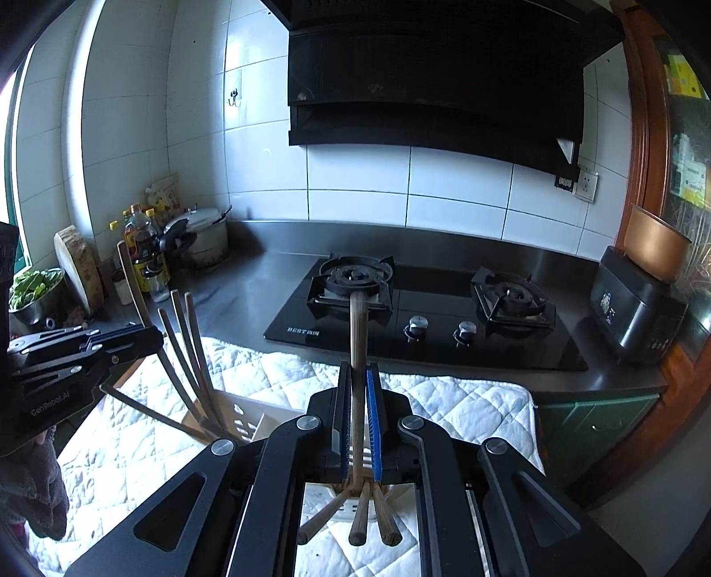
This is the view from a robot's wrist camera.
Depth to the point at (271, 317), please. (in cm)
=> 62.3 cm
Is the point at (442, 452) in excess of 10 cm from the lens? Reply YES or NO.
=> NO
distance from camera to the point at (229, 281)? (in cm)
=> 77.5 cm
Tell me how far into the scene the point at (140, 182) sits, measured from the camera. (in cm)
=> 74.0 cm
